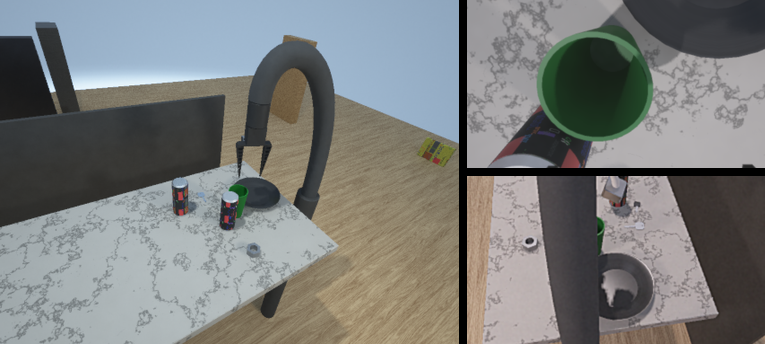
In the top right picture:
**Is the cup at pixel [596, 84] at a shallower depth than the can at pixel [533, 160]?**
No.

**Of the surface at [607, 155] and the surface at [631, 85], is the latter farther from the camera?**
No.

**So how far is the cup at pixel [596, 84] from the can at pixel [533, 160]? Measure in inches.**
Around 3.7 in.

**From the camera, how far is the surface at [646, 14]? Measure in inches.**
Around 9.0 in.

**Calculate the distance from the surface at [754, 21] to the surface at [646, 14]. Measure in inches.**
Around 3.8 in.

